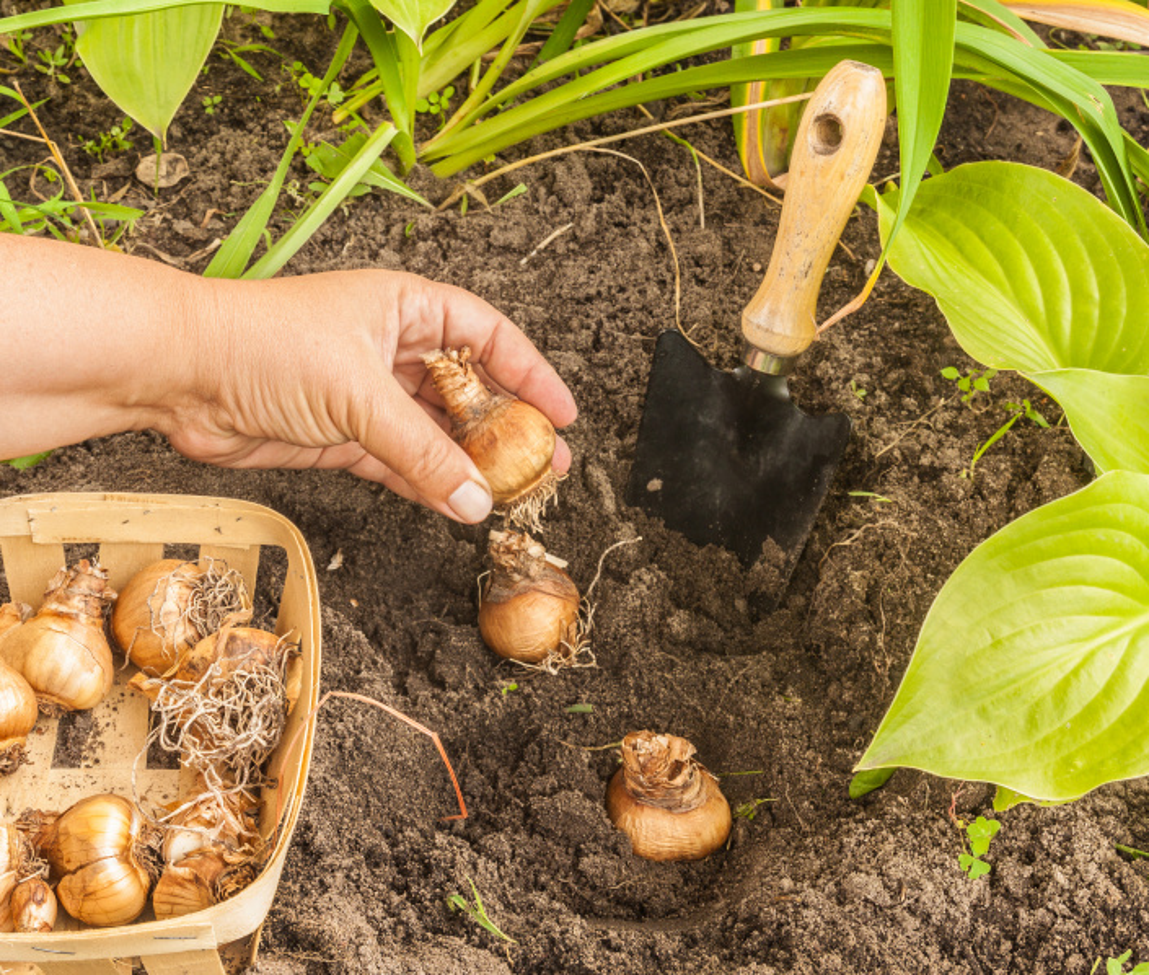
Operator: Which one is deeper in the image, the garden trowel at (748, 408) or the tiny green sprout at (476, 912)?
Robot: the garden trowel
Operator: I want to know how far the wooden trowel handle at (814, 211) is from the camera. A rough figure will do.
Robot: 51 centimetres
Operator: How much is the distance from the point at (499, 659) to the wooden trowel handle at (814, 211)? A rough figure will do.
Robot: 23 centimetres
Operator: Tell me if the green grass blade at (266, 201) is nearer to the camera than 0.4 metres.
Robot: nope
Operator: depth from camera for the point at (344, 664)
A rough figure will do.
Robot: 55 centimetres
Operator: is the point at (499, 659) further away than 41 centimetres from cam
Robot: yep
